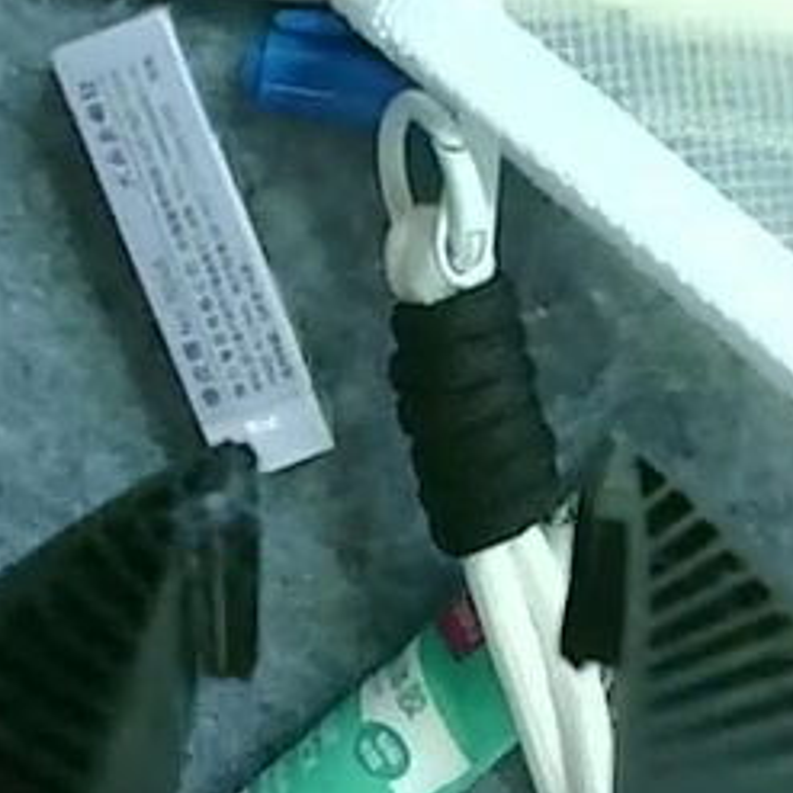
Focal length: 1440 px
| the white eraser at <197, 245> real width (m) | 0.016 |
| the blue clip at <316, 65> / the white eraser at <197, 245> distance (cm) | 2.7 |
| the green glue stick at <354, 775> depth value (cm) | 19.1 |
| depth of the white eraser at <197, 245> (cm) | 17.9 |
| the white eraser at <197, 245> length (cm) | 5.9 |
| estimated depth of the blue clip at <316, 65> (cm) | 18.1 |
